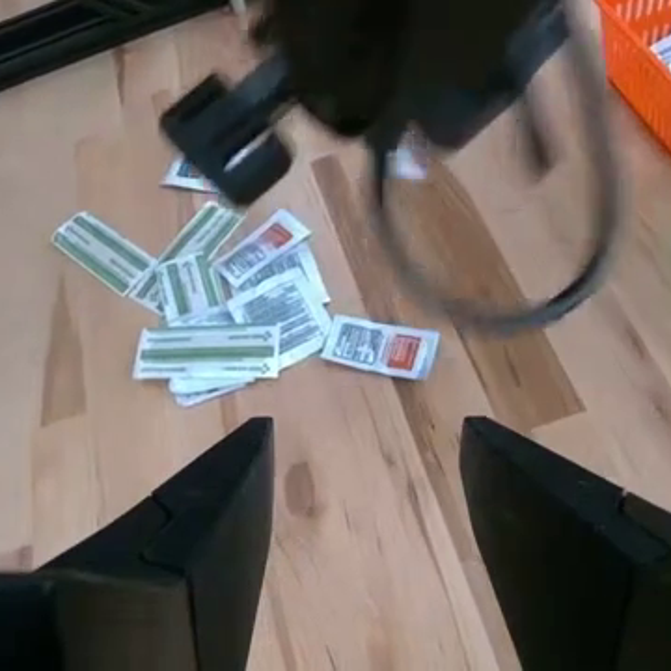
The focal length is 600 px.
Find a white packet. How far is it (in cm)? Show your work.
Location: (379, 347)
Edges: (327, 339), (434, 357)
Apparent size = sqrt((434 - 327)^2 + (357 - 339)^2) = 109 px
True size ≈ 6.2 cm
Depth = focal length * true size / apparent size = 600 * 6.2 / 109 = 34.1 cm
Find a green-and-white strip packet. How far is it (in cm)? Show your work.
Location: (94, 245)
Edges: (88, 271), (117, 232)
Apparent size = sqrt((117 - 88)^2 + (271 - 232)^2) = 49 px
True size ≈ 3.5 cm
Depth = focal length * true size / apparent size = 600 * 3.5 / 49 = 42.9 cm
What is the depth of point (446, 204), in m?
0.39
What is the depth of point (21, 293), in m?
0.43
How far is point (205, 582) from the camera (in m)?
0.06
